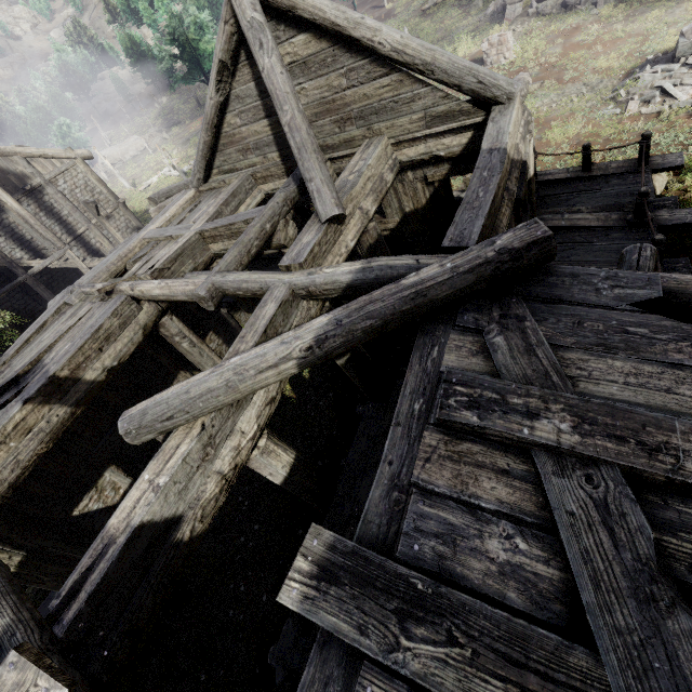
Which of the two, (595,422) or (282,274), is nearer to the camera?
(595,422)

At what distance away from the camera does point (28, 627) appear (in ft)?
9.90

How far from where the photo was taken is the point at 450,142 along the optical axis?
22.8 feet

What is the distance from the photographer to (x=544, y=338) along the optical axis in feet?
9.70

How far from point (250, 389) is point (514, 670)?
2917mm

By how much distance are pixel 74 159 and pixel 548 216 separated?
82.6 feet

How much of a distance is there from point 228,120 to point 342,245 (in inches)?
208

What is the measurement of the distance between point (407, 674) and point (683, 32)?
63.5 ft

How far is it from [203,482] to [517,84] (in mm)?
7671

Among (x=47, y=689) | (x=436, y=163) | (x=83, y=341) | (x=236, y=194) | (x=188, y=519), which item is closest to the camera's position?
(x=47, y=689)

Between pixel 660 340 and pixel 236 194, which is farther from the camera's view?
pixel 236 194

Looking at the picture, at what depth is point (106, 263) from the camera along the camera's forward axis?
855 centimetres

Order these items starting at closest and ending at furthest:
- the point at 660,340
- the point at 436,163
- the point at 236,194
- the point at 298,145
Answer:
the point at 660,340 < the point at 298,145 < the point at 436,163 < the point at 236,194

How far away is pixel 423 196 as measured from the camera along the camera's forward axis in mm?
8281

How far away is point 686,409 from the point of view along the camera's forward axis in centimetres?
245

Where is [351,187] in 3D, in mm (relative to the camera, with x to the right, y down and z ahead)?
(107, -2856, 6238)

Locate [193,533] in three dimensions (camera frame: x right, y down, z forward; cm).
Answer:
(-162, 198, 366)

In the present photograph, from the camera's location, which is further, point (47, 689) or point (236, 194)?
point (236, 194)

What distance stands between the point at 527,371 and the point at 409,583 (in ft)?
5.86

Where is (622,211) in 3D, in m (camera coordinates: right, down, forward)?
(6.29, -3.06, 7.88)

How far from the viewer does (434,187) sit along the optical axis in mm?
7984

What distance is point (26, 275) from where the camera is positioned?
685 inches

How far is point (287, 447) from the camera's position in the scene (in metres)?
4.95
